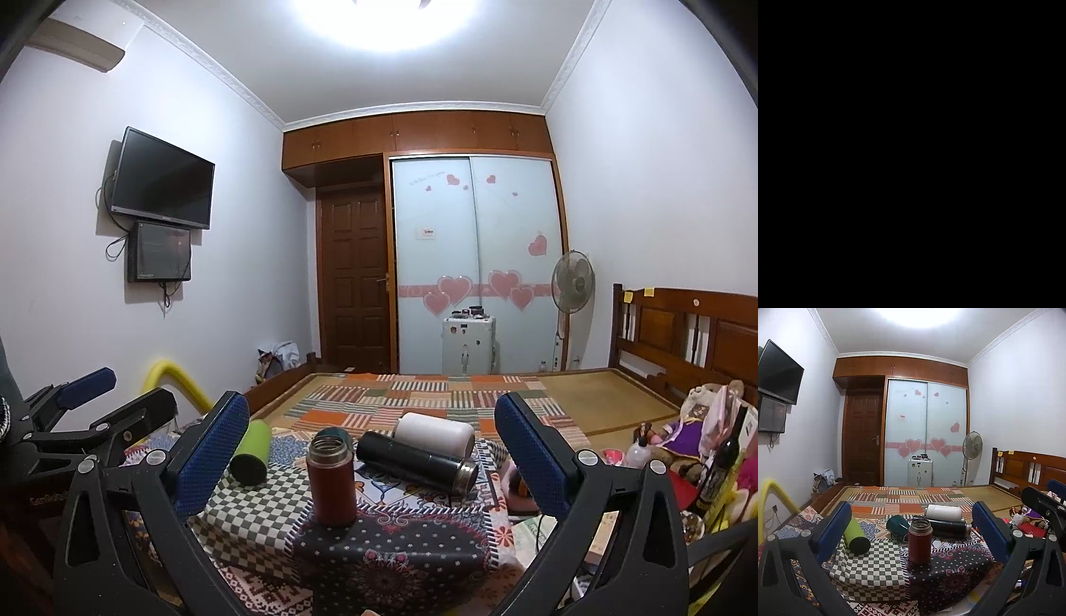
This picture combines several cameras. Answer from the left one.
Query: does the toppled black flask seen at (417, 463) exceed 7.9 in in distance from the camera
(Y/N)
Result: Y
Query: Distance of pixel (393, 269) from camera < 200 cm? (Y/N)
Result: N
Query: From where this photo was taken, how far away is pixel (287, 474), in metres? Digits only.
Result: 0.453
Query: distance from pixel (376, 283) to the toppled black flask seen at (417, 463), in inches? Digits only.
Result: 106.4
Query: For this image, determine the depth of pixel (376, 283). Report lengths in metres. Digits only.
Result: 3.053
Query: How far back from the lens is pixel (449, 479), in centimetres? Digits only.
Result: 36.6
